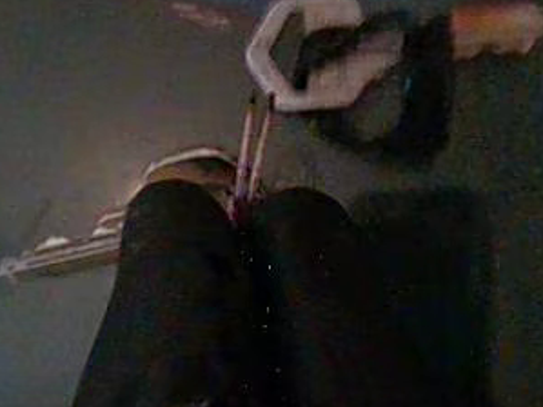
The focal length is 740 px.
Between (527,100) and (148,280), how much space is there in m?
0.076

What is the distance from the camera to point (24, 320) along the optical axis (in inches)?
4.86

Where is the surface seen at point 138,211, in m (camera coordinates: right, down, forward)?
(-0.017, 0.001, 0.095)

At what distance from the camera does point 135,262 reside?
76 millimetres

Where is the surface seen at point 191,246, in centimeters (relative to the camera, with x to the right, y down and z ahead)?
(-0.8, 0.4, 7.6)

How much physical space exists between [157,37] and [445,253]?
60 millimetres

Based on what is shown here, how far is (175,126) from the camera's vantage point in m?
0.122

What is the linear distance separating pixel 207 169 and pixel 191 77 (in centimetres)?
1.7

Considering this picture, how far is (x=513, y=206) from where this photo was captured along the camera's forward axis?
0.120 meters

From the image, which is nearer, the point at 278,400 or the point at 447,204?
the point at 278,400

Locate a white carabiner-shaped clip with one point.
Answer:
(309,53)

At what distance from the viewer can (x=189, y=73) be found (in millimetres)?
124

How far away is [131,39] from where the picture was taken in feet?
0.416

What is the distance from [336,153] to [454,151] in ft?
0.060

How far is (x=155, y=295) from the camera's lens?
69mm

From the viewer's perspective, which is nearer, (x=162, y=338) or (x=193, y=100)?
(x=162, y=338)

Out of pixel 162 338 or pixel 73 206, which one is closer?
pixel 162 338

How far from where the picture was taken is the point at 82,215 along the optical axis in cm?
12.3
